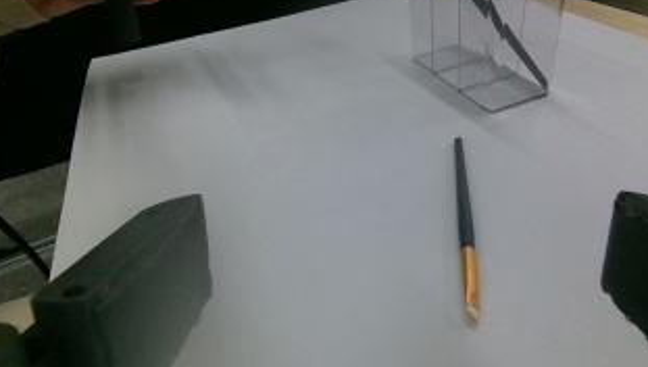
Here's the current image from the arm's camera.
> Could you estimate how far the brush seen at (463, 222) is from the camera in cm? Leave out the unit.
23.9
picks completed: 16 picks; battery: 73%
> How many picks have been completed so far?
16 picks
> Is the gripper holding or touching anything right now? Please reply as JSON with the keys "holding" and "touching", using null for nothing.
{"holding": null, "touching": null}
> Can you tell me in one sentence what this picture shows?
A slim brush with a dark handle and a gold-coloured section lies on a white surface between two dark gripper fingers, with a clear plastic container standing behind it.
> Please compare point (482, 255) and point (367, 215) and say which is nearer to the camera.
point (482, 255)
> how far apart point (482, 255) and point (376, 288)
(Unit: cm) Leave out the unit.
5.7
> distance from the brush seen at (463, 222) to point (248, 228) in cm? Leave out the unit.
12.5
